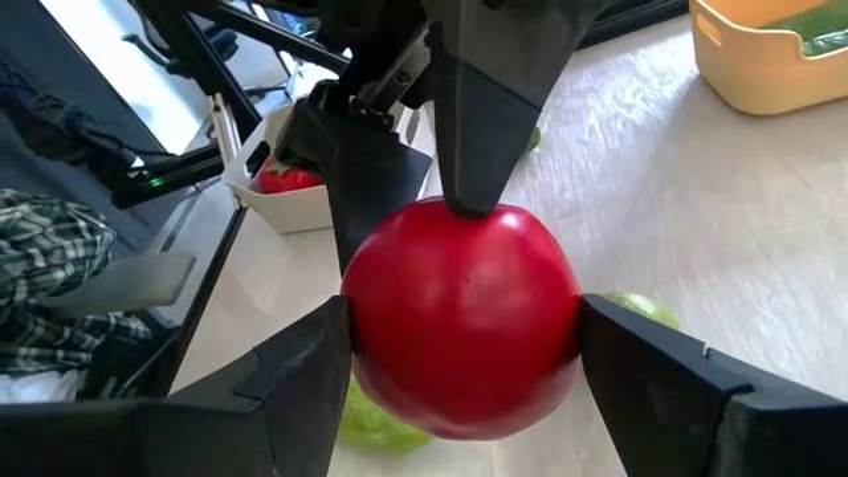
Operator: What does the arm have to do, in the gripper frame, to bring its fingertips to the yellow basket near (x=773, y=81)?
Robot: right 9.8 inches; up 2.2 inches; forward 9.8 inches
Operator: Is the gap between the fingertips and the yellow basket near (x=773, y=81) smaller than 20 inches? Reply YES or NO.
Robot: YES
